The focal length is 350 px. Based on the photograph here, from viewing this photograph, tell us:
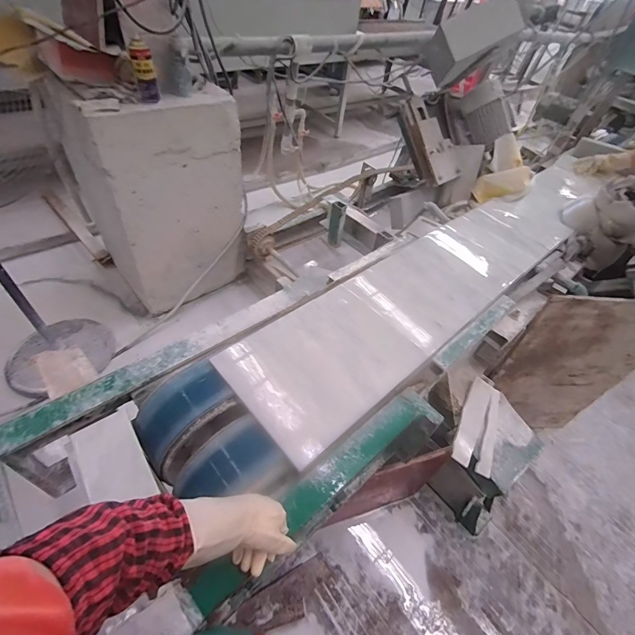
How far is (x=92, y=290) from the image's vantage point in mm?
1797

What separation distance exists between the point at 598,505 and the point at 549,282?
95.3cm

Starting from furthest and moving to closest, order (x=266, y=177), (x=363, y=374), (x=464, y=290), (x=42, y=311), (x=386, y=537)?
(x=266, y=177) > (x=42, y=311) > (x=386, y=537) > (x=464, y=290) > (x=363, y=374)

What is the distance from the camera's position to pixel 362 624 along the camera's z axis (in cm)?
104.6

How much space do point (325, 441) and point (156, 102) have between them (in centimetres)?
123.3

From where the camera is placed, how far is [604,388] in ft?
4.353

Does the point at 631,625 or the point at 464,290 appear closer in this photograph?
the point at 464,290

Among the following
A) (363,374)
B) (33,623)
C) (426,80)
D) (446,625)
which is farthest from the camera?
(426,80)

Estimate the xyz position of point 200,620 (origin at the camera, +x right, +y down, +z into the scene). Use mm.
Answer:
(-166, 430, 489)

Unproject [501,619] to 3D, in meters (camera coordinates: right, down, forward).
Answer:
(0.580, 0.951, 1.086)

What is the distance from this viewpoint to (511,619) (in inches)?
42.87

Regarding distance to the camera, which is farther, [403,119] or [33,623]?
[403,119]

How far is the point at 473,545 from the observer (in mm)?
1218

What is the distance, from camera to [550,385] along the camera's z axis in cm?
131.1

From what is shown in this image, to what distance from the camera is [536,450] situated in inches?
43.95

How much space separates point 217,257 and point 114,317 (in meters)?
0.621

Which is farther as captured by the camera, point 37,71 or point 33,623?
point 37,71

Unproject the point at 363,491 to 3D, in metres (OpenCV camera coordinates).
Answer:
(0.137, 0.521, 1.032)

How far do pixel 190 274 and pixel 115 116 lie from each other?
691 mm

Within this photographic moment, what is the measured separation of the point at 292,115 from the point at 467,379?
5.985 ft

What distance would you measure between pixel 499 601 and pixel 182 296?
5.564ft

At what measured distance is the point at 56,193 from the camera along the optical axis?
208.9 centimetres

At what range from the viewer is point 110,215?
4.513ft
